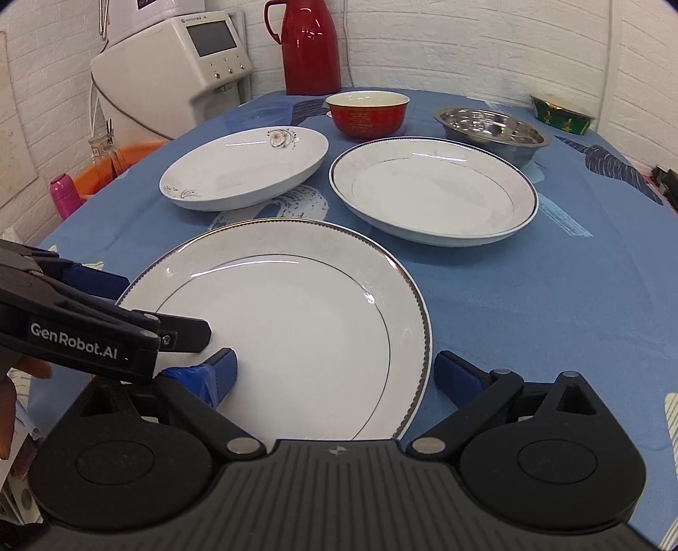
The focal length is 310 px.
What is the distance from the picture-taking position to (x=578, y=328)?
0.520 feet

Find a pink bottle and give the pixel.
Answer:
(62, 195)

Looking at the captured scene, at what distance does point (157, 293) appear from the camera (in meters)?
0.178

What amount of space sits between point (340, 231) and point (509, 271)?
120 millimetres

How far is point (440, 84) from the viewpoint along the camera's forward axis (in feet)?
2.118

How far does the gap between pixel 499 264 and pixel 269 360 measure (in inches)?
6.51

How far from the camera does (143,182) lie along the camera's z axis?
360 mm

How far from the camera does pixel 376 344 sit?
0.153 m

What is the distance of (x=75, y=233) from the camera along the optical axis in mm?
287

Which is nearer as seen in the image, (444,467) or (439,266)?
(444,467)

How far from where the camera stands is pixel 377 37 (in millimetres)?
608

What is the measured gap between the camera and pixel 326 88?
2.124 ft

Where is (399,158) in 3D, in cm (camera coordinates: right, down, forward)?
(6.2, -12.0, 30.4)

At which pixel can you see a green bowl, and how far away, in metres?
[562,112], 0.451 metres

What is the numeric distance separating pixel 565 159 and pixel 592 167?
0.049m

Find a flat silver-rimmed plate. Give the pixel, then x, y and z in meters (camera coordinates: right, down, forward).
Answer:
(287,331), at (-0.028, 0.030, 0.167)

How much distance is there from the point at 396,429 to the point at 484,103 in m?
0.744

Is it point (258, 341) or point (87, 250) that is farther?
point (87, 250)

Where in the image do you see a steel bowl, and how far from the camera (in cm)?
(494, 129), 34.2 cm

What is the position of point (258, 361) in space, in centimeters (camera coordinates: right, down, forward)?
(-4.1, 4.4, 15.5)

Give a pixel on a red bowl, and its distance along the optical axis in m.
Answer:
(366,115), 0.337 m

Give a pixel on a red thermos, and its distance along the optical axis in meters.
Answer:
[311,47], 0.579 meters
